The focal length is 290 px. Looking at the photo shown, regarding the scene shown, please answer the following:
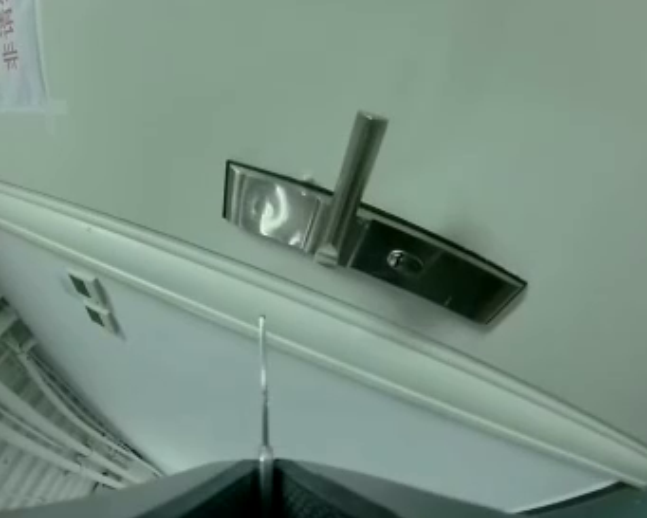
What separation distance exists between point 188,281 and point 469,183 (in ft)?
1.15

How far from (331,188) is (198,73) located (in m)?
0.16

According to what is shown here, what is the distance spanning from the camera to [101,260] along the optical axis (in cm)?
38.1

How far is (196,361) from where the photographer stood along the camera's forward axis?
53.2 cm

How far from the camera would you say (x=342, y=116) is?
0.766 ft

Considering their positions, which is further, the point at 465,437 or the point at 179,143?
the point at 465,437

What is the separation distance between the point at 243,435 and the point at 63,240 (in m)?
0.71

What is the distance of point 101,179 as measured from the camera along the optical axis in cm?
31.4

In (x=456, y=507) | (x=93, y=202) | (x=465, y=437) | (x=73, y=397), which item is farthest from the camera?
(x=73, y=397)

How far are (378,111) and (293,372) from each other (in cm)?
40.0

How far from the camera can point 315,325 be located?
1.213ft

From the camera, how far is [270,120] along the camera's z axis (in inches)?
9.66

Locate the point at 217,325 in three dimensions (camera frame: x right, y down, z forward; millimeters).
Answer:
(-172, 106, 435)

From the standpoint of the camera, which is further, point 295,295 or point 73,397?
point 73,397

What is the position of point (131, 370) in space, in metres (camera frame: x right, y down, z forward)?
(-0.580, 0.325, 0.698)

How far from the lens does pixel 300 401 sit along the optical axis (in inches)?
20.09

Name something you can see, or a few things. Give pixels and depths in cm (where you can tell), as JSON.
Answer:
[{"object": "lock plate", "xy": [372, 241], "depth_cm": 28.0}, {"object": "key", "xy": [262, 391]}]

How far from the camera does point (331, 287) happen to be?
0.34 metres
